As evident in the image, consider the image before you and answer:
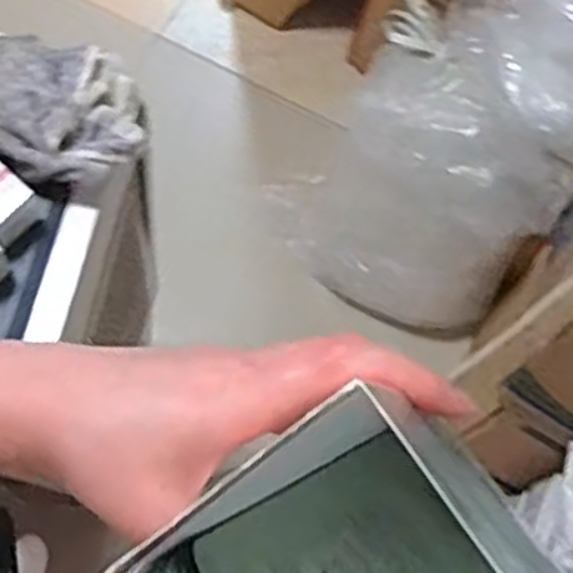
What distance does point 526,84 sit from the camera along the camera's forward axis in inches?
45.64

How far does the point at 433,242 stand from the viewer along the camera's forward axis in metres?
1.30

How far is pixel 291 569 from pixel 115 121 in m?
0.41

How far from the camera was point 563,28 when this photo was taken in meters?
1.11

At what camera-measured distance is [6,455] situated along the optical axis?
0.30m

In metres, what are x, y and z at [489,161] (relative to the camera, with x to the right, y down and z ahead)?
(0.256, -0.164, 1.144)

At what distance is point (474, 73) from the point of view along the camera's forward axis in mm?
1228

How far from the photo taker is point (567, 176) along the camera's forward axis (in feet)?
3.81

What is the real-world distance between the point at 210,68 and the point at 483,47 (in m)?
0.59

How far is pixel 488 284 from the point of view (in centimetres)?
135.4

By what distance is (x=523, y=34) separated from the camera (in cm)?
113.2

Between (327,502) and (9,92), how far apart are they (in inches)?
15.63

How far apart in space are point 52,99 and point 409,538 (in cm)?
38.8

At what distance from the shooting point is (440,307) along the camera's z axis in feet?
4.59

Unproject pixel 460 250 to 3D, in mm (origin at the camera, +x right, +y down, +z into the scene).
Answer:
(244, -57, 1299)

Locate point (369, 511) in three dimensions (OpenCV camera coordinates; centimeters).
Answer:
(2.6, 7.2, 30.3)
